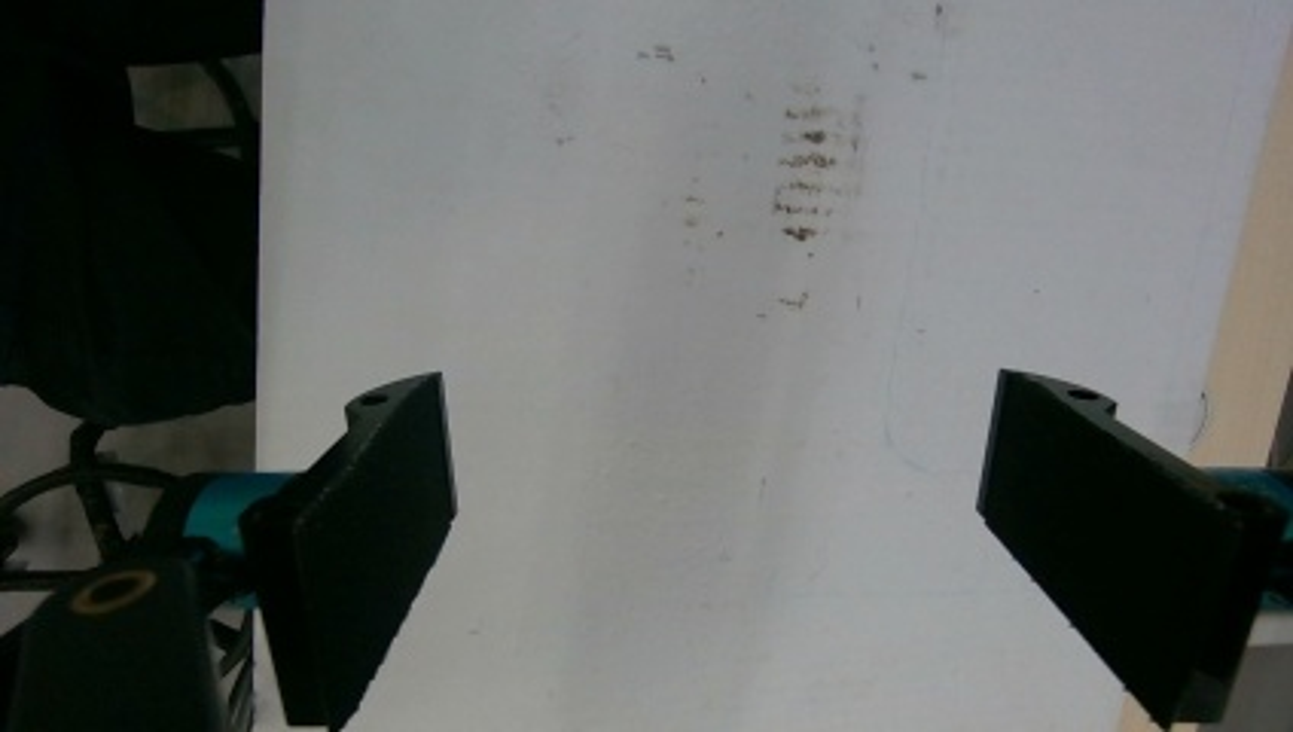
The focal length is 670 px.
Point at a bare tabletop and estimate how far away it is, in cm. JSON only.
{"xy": [657, 306], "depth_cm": 30.0}
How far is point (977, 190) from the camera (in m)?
0.321
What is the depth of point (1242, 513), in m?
0.063
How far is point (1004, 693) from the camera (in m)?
0.375
